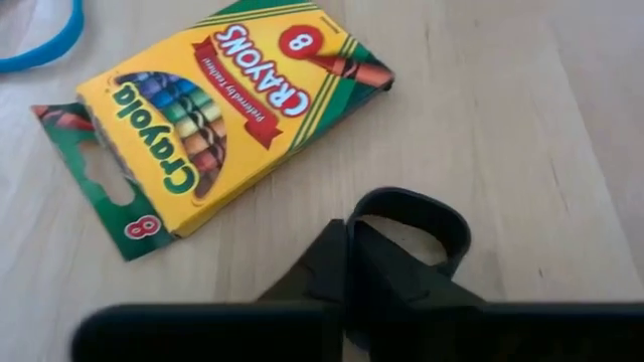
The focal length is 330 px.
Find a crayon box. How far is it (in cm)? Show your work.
Position in the image: (208, 107)
Edge pixels: (82, 188), (341, 29)
Size in the image = √((341 − 82)² + (188 − 29)²) = 304 px
Actual size ≈ 11.2 cm
Depth = focal length × actual size / size in the image = 330 × 11.2 / 304 = 12.2 cm
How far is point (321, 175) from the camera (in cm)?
11.9
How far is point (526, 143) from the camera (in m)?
0.126
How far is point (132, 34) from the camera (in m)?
0.139
